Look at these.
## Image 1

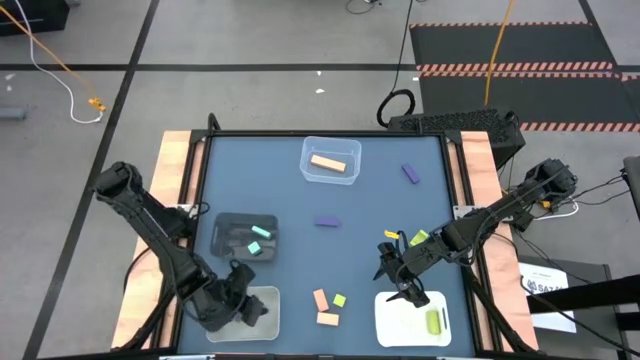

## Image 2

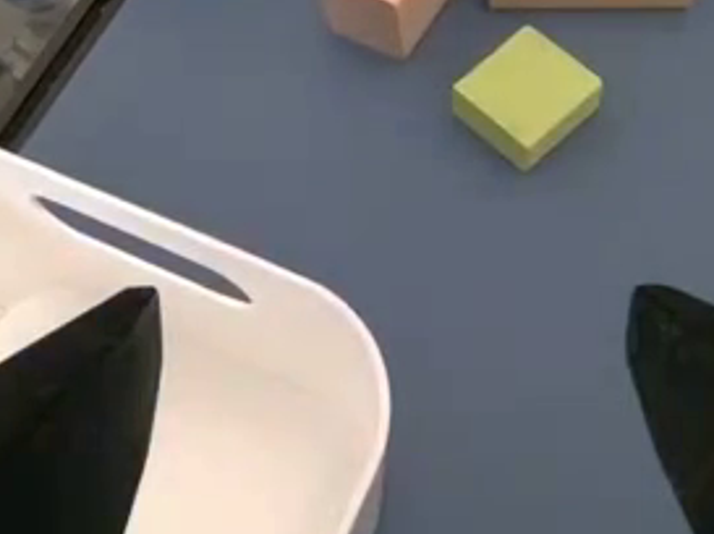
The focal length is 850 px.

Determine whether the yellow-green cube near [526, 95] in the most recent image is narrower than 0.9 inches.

no

